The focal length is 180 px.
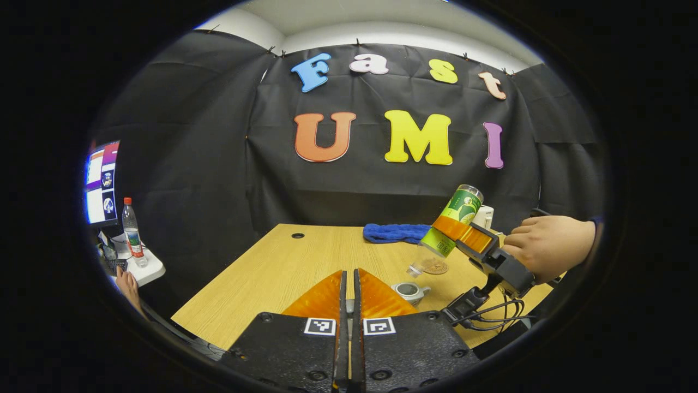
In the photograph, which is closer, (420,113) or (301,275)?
(301,275)

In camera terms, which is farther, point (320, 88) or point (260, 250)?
point (320, 88)

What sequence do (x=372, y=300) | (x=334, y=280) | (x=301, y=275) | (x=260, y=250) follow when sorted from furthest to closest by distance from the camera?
(x=260, y=250)
(x=301, y=275)
(x=334, y=280)
(x=372, y=300)

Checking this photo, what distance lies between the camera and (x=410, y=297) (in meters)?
0.253

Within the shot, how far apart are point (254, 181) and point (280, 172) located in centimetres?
15.9

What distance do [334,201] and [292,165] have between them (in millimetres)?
284

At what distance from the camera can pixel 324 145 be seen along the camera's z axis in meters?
0.794

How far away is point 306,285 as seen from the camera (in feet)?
1.178

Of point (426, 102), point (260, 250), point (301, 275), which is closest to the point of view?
point (301, 275)

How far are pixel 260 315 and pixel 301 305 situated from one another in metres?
0.030

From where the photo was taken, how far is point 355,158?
2.572 feet

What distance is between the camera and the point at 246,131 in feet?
2.478

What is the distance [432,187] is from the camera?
75.2cm

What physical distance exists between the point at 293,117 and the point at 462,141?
2.908 ft

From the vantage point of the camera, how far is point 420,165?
29.63 inches

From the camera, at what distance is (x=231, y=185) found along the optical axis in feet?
2.338

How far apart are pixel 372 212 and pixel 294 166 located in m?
0.446

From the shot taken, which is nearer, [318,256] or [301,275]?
[301,275]

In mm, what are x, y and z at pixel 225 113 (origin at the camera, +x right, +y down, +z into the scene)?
(-614, -487, 610)

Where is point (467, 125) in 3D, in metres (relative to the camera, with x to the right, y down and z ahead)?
(0.634, -0.447, 0.687)

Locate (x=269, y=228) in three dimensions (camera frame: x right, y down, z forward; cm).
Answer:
(-41.9, 17.4, 84.7)

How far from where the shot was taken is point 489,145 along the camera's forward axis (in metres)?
0.657

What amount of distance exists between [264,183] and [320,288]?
83.4 cm
